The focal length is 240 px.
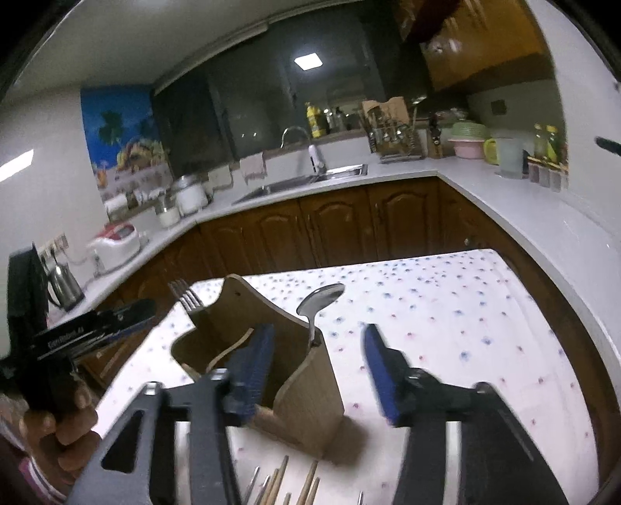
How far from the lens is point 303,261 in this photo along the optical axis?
137.3cm

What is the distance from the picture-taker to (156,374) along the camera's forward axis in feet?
1.117

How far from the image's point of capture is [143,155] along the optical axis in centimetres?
154.0

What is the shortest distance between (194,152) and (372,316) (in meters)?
2.241

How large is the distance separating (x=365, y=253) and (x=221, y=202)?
107.6 centimetres

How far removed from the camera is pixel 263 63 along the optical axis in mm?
1380

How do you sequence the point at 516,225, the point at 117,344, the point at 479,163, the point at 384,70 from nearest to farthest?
1. the point at 516,225
2. the point at 117,344
3. the point at 479,163
4. the point at 384,70

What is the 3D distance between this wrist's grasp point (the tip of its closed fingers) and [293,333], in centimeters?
5.8

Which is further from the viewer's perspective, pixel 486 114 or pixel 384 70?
pixel 384 70

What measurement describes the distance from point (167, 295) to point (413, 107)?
1997 mm

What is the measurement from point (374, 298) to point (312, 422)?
0.266 meters

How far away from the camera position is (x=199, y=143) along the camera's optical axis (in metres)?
1.808

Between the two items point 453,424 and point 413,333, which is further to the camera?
point 413,333

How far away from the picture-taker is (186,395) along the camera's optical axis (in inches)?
2.65

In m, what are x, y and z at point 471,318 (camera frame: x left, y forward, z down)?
(-0.228, 0.291, 0.076)

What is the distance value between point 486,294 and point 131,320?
0.458 meters

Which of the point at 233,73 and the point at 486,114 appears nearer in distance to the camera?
the point at 486,114

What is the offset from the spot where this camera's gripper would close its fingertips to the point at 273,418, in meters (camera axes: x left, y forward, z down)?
(0.031, 0.015, 0.072)

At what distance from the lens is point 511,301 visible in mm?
280

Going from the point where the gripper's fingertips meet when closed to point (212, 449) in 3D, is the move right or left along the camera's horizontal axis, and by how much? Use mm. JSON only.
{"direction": "left", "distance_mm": 27}

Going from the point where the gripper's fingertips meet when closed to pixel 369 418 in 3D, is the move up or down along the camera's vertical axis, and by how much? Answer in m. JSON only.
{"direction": "down", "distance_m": 0.131}

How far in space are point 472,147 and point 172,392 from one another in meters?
1.535

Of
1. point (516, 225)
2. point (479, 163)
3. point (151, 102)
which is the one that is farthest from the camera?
point (151, 102)

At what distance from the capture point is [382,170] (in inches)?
46.42

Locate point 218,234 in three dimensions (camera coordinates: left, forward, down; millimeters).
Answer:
(604, 1399, -201)

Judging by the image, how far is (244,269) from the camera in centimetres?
149.9

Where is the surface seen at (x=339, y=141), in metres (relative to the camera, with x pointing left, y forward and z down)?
(-0.160, 1.457, -0.844)
